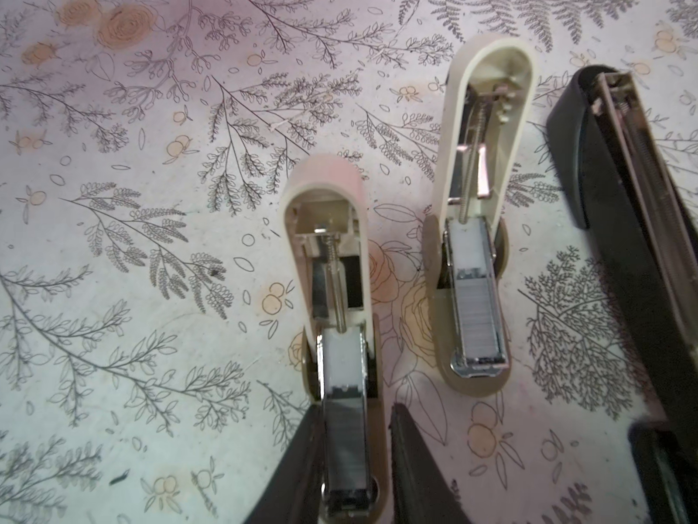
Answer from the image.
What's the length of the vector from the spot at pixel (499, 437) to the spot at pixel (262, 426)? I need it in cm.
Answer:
9.1 cm
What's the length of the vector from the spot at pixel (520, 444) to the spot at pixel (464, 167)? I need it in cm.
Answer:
9.8 cm
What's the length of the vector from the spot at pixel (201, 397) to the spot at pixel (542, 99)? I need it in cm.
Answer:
21.5 cm
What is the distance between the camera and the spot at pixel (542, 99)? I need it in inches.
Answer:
6.1 in
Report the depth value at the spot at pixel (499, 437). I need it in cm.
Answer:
11.0 cm
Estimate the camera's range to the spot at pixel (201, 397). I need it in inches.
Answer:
4.8 in
